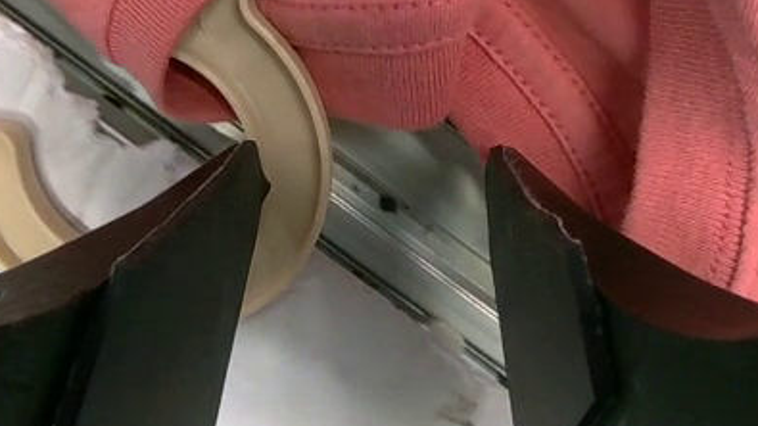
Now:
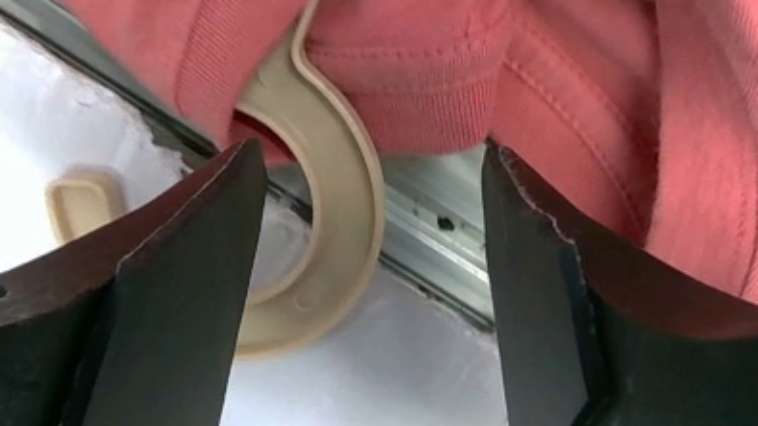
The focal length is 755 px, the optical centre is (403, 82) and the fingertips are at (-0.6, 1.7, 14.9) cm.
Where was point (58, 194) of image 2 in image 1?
out of view
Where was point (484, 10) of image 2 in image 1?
out of view
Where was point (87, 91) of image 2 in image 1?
out of view
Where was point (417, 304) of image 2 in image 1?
[350, 287]
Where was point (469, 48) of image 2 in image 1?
[431, 7]
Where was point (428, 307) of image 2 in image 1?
[362, 293]
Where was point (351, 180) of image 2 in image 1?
[297, 148]
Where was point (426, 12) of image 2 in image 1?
out of view
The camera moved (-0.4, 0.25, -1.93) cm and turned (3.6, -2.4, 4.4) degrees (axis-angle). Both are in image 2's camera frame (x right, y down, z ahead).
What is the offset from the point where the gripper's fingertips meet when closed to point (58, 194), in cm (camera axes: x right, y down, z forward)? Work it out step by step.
In image 1: out of view, so can't triangulate
Depth ~ 18.6 cm
Right of the camera = (x - centre x) * depth / focal length = (58 - 403) * 18.6 / 755 = -8.5 cm
Down from the camera = (y - centre y) * depth / focal length = (194 - 82) * 18.6 / 755 = 2.8 cm
Offset = (right, down, depth) - fingertips = (-8.5, 2.8, 18.6) - (-0.6, 1.7, 14.9) = (-7.9, 1.1, 3.7) cm
Between the fingers? no
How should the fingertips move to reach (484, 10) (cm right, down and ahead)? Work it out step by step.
In image 1: out of view, so can't triangulate
Depth ~ 15.3 cm
Right of the camera = (x - centre x) * depth / focal length = (484 - 403) * 15.3 / 755 = 1.6 cm
Down from the camera = (y - centre y) * depth / focal length = (10 - 82) * 15.3 / 755 = -1.5 cm
Offset = (right, down, depth) - fingertips = (1.6, -1.5, 15.3) - (-0.6, 1.7, 14.9) = (2.2, -3.2, 0.4) cm
Between the fingers? no
